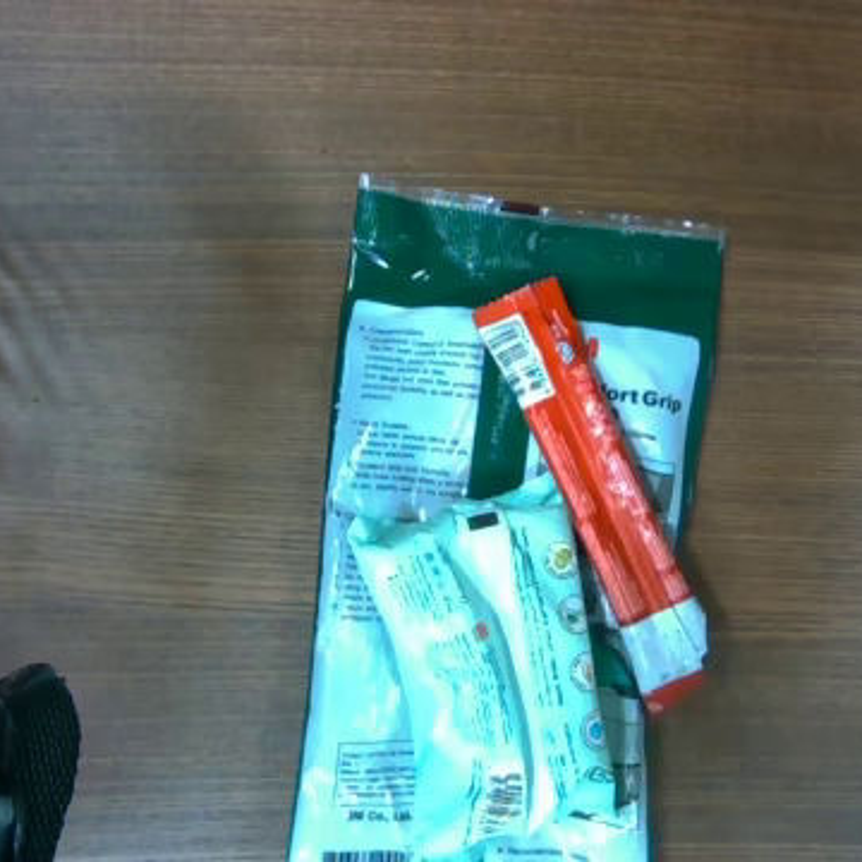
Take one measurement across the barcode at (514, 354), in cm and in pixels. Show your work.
Physical span ≈ 3.1 cm
Endpoints: (499, 322), (536, 400)
Apparent span = sqrt((536 - 499)^2 + (400 - 322)^2) = 86 px
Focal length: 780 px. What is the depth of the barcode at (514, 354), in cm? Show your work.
Distance = focal length * physical span / apparent span = 780 * 3.1 / 86 = 28.1 cm
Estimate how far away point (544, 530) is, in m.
0.268
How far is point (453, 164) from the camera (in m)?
0.300
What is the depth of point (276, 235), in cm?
29.5
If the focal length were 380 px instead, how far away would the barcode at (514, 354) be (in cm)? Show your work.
Distance = focal length * physical span / apparent span = 380 * 3.1 / 86 = 13.7 cm
